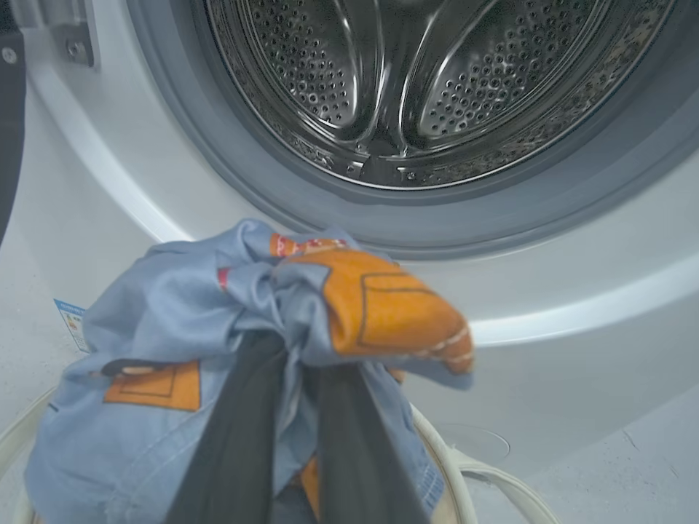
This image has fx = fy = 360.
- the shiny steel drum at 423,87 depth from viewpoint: 0.519 meters.
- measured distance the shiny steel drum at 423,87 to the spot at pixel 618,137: 0.352 meters.
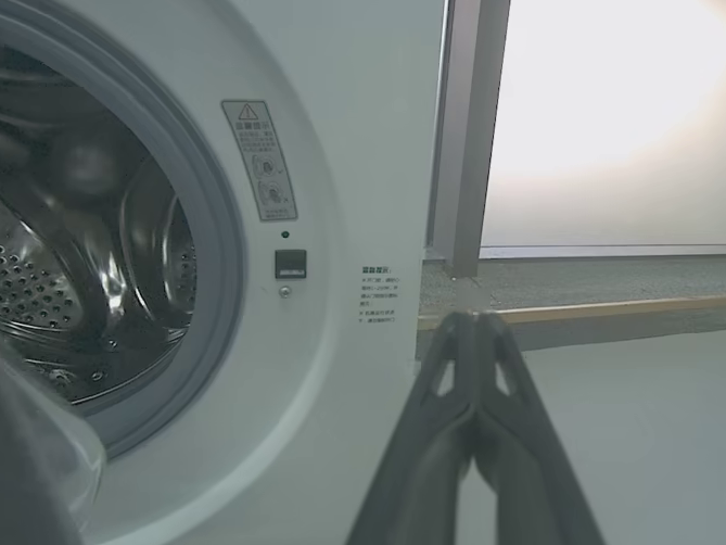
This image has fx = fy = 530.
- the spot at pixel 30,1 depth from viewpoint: 0.327 meters.
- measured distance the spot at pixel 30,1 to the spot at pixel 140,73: 0.061 meters.
